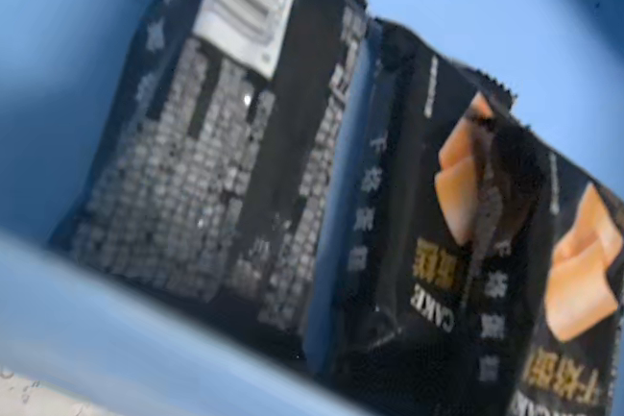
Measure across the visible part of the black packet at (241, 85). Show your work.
Physical size ≈ 3.5 cm
Endpoints: (127, 60), (344, 109)
Apparent size = √((344 - 127)² + (109 - 60)²) = 222 px
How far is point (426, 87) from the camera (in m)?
0.120
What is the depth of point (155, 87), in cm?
8.7
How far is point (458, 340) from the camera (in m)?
0.119
